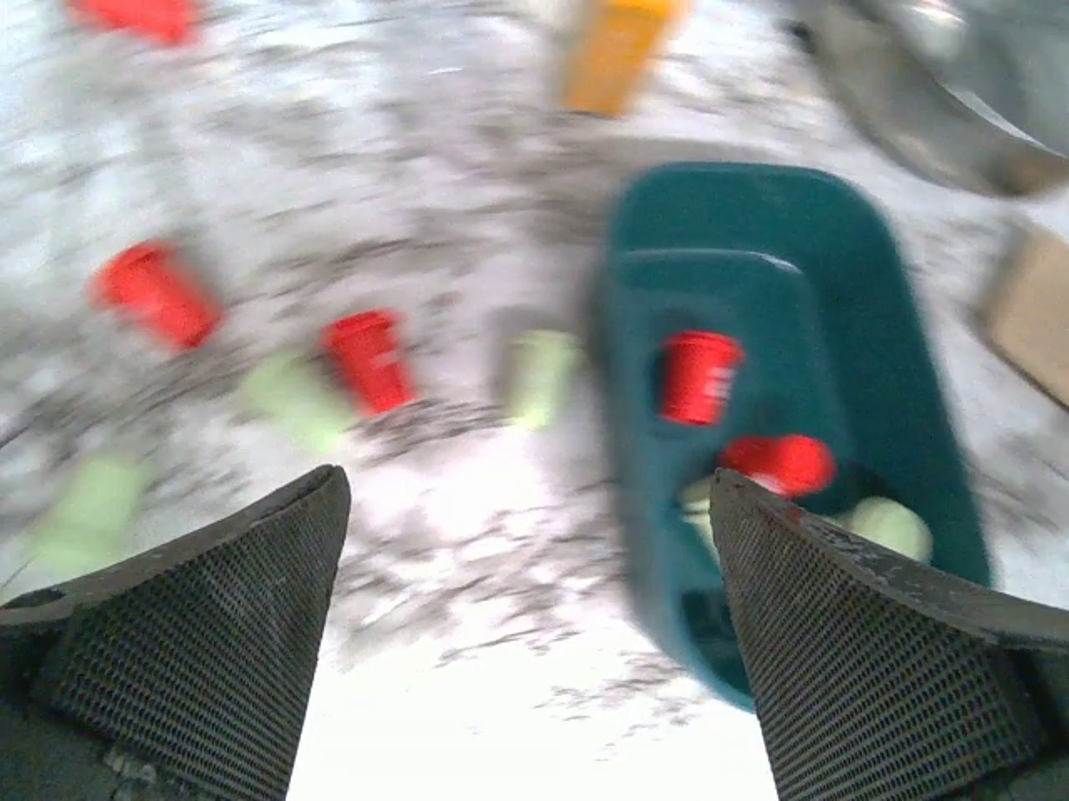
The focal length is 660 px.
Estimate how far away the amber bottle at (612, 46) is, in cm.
35.0
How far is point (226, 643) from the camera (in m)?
0.09
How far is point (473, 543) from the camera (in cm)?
30.3
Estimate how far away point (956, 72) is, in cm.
46.8
